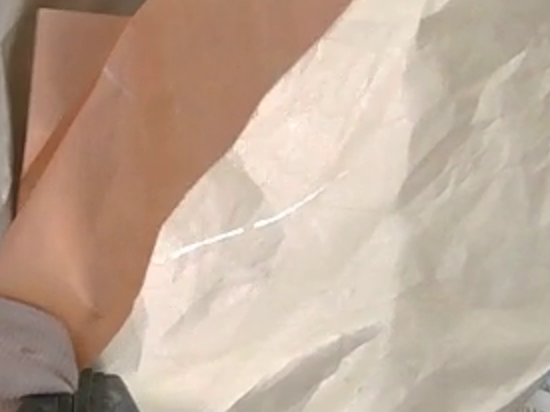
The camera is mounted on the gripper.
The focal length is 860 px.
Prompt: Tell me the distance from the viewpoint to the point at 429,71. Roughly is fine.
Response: It's 18 centimetres away.

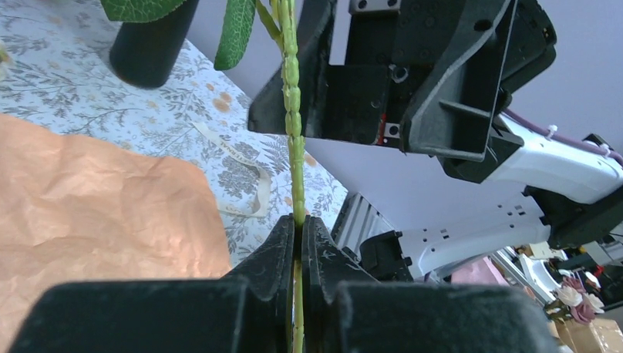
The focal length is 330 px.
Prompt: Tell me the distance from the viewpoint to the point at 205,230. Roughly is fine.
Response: It's 45 centimetres away.

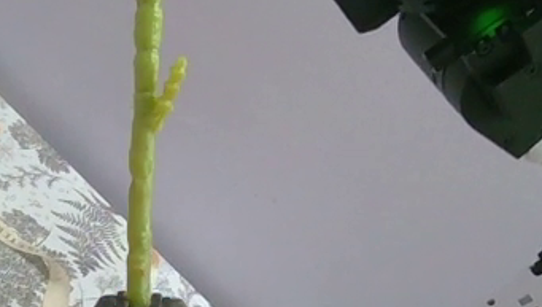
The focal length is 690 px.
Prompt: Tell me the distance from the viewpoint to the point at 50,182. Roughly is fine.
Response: It's 76 centimetres away.

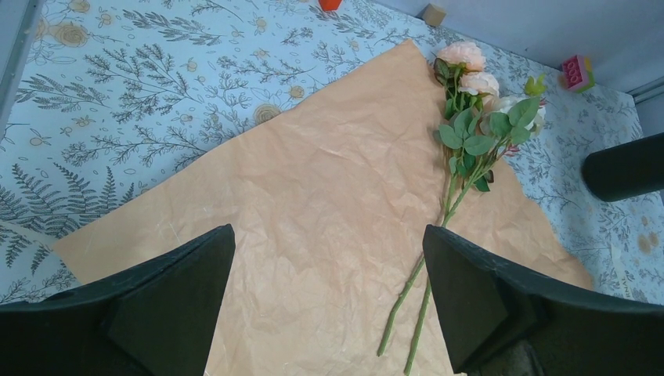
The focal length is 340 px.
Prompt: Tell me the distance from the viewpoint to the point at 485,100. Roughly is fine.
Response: It's 53 centimetres away.

